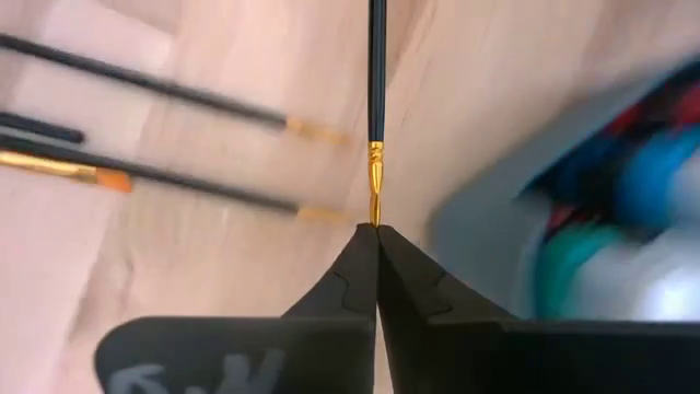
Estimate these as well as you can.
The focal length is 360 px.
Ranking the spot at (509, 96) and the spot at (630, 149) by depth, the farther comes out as the spot at (509, 96).
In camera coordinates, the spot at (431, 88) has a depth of 7 in.
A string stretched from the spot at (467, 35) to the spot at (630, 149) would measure 4 in.
